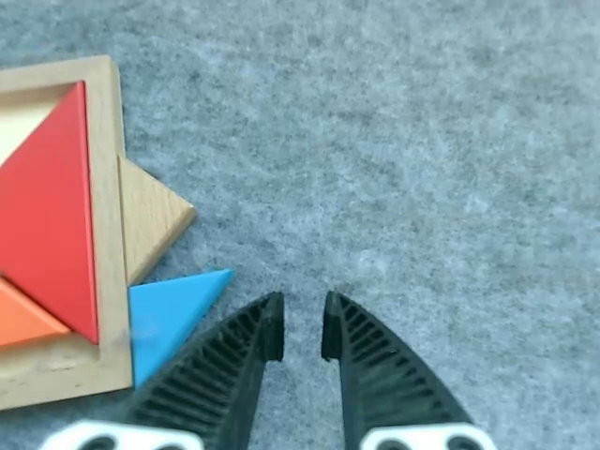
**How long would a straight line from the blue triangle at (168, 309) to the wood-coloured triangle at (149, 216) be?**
Approx. 32 millimeters.

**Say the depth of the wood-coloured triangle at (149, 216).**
Approx. 142 millimeters.

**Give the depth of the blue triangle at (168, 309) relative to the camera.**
Approx. 135 millimeters.

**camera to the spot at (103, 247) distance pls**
Approx. 136 millimeters.

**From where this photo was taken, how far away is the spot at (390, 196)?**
Approx. 154 millimeters.

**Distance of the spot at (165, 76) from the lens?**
Approx. 167 millimeters.

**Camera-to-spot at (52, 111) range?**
Approx. 149 millimeters.

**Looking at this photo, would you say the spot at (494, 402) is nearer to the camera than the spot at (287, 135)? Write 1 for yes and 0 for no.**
1

